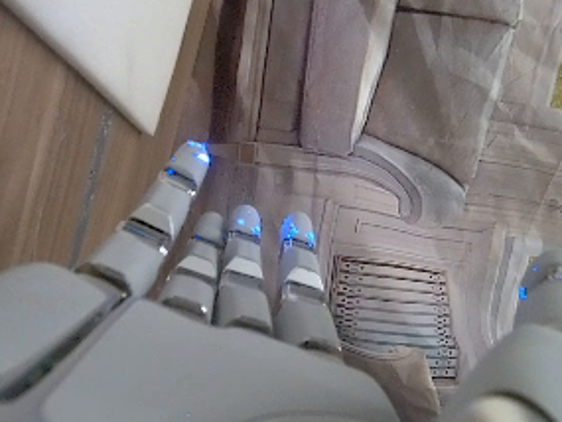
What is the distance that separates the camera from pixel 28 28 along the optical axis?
193mm

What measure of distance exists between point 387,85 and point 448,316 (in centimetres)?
29.7

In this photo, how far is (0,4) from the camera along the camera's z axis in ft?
0.565

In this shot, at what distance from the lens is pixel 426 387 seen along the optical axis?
0.563 metres

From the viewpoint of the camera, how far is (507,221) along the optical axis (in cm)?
60.4

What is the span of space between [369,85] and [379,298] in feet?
0.834

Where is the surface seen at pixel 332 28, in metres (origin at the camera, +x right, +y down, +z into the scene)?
(0.065, -0.209, 0.554)

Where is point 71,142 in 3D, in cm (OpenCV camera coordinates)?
(-12.1, -3.6, 26.2)

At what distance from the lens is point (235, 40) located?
551 mm

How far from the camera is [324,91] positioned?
54.3 cm

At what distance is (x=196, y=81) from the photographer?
0.557m

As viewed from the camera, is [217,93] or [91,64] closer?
[91,64]

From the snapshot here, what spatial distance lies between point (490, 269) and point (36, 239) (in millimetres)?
569

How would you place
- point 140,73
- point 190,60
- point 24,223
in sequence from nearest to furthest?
point 24,223 → point 140,73 → point 190,60

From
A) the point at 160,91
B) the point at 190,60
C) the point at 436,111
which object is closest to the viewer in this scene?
the point at 160,91

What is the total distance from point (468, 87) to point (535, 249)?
23.6 centimetres

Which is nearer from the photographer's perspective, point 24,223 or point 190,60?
point 24,223

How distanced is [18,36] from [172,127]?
0.309m

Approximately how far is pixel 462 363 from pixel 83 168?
1.678 ft

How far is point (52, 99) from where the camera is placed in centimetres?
22.7

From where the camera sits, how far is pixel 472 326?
0.604m

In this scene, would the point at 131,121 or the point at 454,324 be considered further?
the point at 454,324

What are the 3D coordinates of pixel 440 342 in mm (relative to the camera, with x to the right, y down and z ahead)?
(209, 159, 565)
